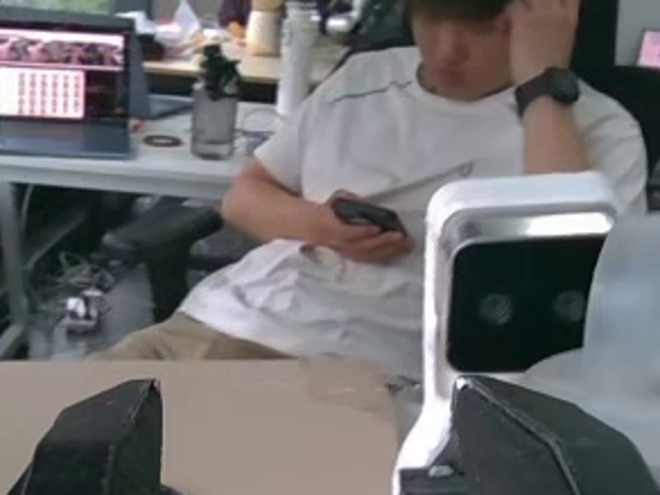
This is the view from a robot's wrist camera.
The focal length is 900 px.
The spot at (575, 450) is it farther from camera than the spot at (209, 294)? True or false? False.
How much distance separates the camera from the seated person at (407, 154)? 1277 millimetres.
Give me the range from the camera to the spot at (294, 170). 1412 millimetres.
